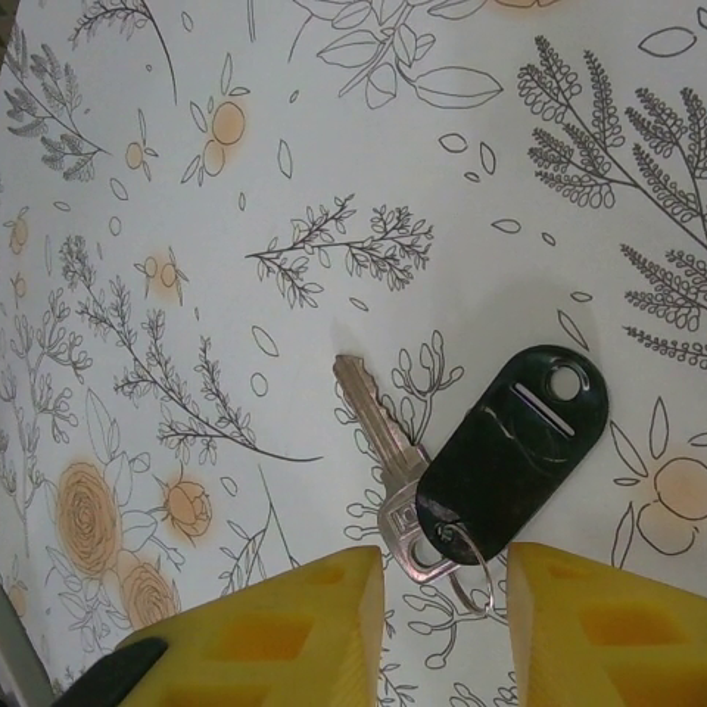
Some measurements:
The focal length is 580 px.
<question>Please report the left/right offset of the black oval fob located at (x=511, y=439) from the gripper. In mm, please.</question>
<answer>right: 13 mm</answer>
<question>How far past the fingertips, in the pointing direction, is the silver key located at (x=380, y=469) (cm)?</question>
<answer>about 3.6 cm</answer>
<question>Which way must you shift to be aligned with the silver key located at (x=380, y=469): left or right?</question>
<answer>left</answer>
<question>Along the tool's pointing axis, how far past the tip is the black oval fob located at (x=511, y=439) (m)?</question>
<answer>about 0.021 m</answer>
